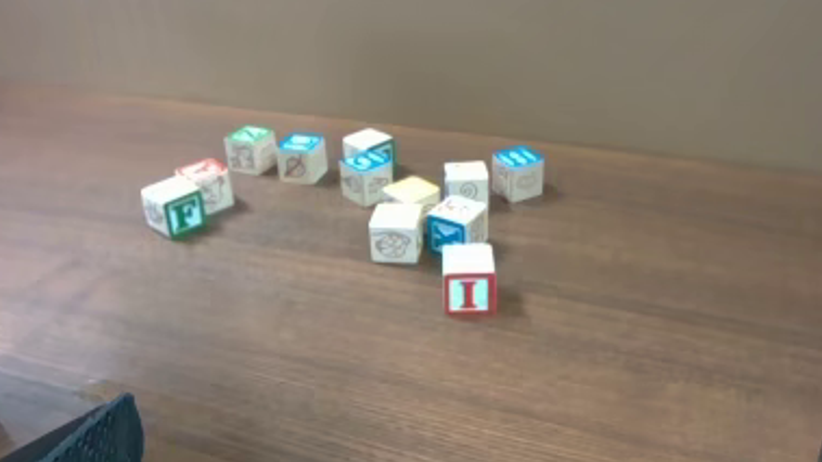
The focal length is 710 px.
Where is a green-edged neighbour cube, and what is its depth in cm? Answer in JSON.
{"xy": [172, 198], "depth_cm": 48.8}
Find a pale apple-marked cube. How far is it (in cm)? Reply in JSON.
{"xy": [397, 217], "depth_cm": 45.8}
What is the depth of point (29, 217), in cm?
52.0
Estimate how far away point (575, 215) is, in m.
0.52
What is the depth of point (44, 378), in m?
0.36
